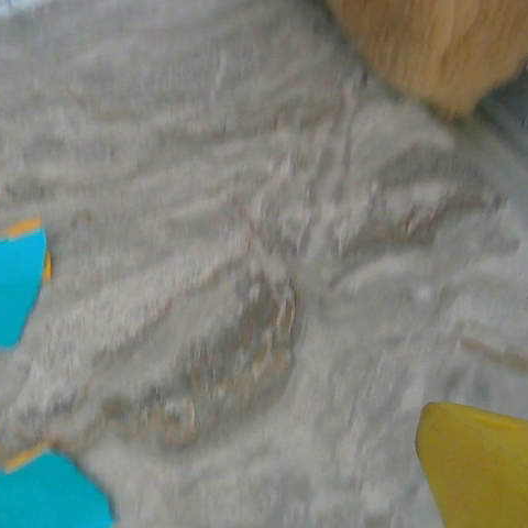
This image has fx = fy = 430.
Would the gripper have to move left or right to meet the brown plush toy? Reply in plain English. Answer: Right for the brown plush toy.
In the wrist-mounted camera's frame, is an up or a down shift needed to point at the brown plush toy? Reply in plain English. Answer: Go up to aim at the brown plush toy.
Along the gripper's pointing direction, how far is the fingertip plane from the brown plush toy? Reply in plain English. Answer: The brown plush toy is 18.6 centimeters ahead.
